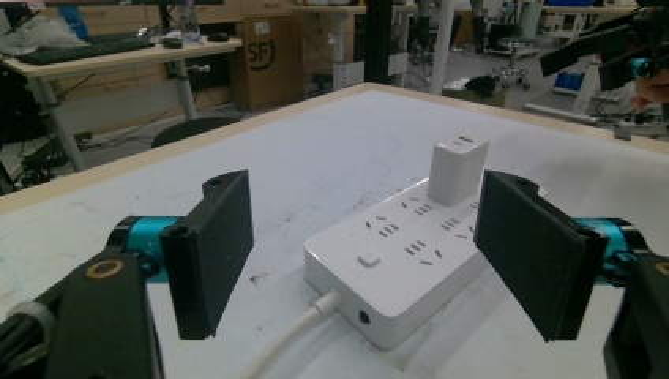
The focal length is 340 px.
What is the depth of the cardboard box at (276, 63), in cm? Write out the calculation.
Physical span ≈ 55.6 cm
Endpoints: (231, 63), (302, 63)
Span in the image = 302 − 231 = 71 px
Distance = focal length × physical span / span in the image = 340 × 55.6 / 71 = 266.3 cm
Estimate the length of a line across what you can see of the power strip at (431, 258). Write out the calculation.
Physical span ≈ 9.0 cm
Endpoints: (388, 199), (456, 291)
Span in the image = √((456 − 388)² + (291 − 199)²) = 114 px
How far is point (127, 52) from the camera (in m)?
1.29
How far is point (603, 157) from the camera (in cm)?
43.7
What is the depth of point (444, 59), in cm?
224.9
